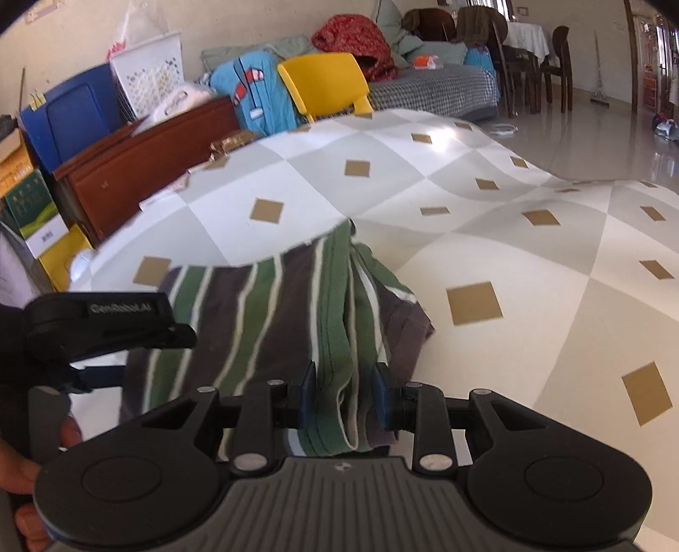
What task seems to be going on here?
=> A hand-held gripper seems to be handling or folding a piece of cloth on a bed or table.
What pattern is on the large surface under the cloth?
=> It has large pale grey and white diamond shapes with small brown diamonds.
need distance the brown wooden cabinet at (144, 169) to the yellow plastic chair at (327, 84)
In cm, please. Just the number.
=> 50.3
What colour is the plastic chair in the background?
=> Yellow
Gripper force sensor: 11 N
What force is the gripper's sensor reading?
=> The gripper force sensor reads 11 N.
